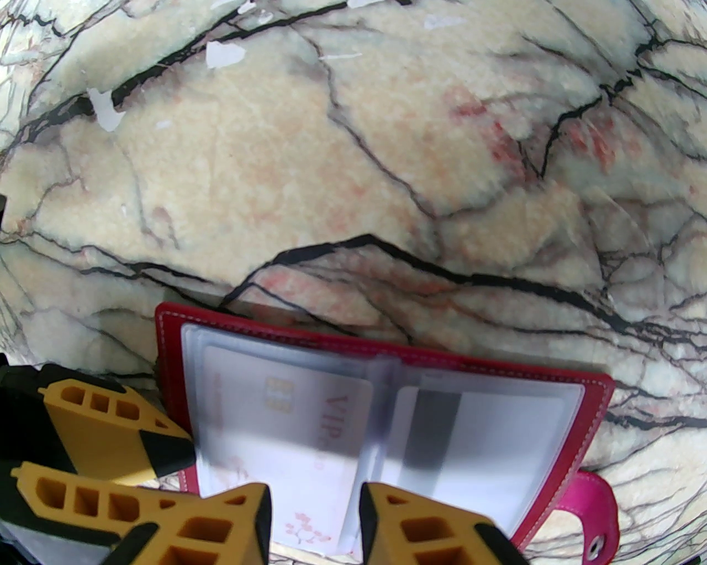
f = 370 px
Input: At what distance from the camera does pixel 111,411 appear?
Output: 11.8 cm
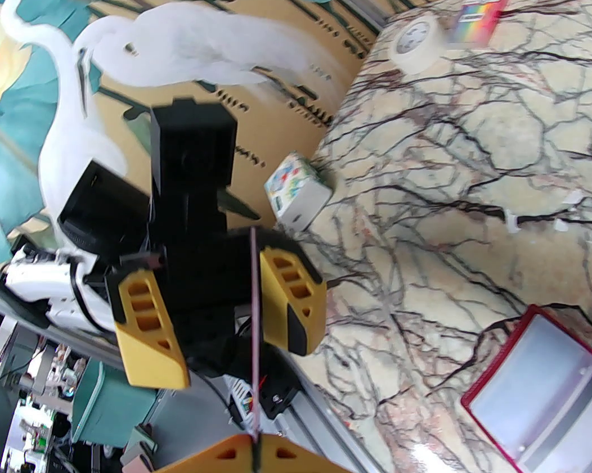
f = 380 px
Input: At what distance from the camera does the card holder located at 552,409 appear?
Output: 19.9 cm
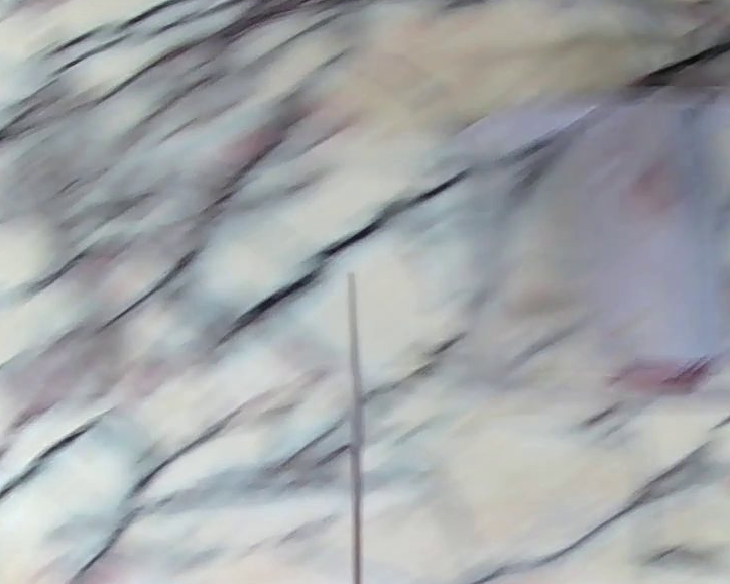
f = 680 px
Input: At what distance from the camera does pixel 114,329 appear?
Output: 28.5 cm
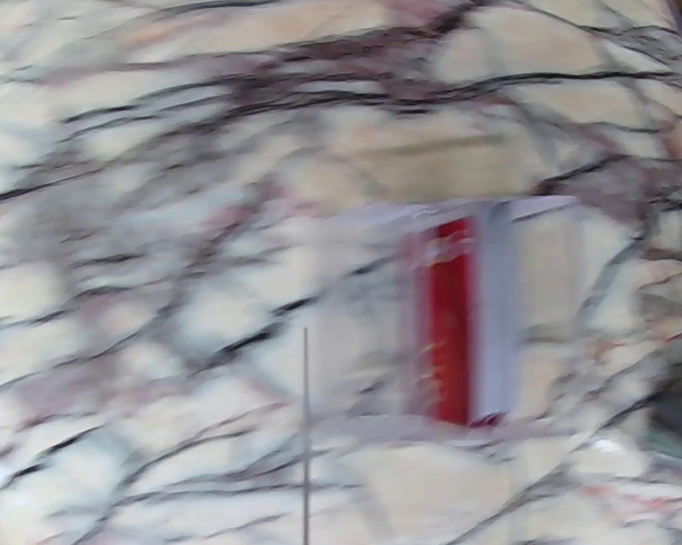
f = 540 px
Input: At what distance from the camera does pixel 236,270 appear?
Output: 27.2 cm
